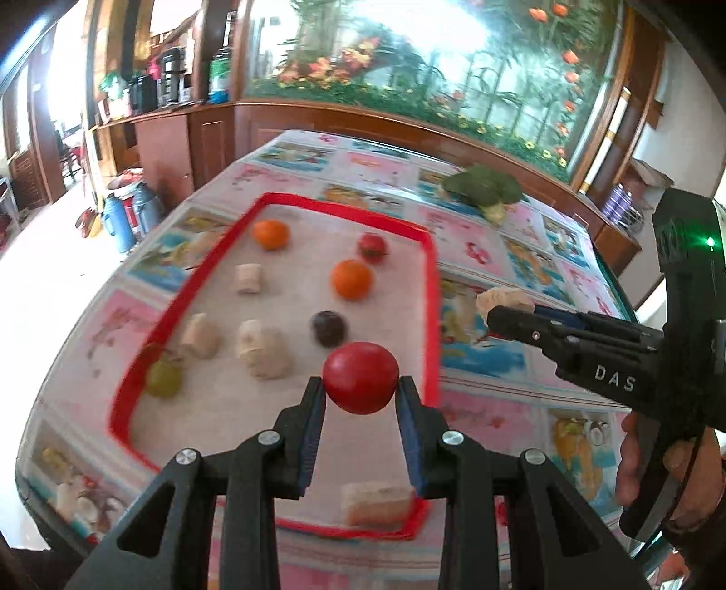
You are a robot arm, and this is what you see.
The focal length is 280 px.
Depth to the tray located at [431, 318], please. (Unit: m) The tray located at [431, 318] sits about 0.222 m away.
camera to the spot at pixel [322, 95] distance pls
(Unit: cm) Maybe 97.7 cm.
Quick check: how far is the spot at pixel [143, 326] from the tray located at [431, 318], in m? 0.247 m
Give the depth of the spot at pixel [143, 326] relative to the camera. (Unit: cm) Around 18.7 cm.
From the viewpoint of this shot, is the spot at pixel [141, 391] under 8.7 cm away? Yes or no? No
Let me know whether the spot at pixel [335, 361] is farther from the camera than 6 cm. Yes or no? Yes
